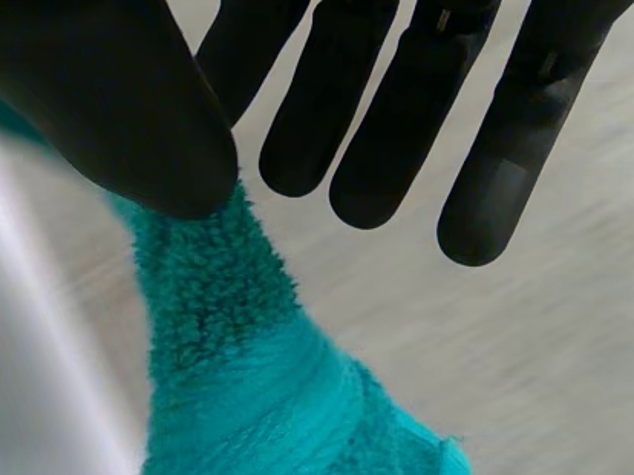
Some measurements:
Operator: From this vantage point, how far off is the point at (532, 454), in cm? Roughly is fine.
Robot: 57cm.
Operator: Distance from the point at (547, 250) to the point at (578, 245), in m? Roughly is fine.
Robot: 0.03m.
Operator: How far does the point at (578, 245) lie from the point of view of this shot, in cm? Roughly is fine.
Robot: 58cm.
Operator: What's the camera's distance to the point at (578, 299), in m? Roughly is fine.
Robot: 0.58m.
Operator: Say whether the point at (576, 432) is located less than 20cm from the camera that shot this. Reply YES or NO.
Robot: NO.
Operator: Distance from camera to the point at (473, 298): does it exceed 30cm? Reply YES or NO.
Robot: YES.
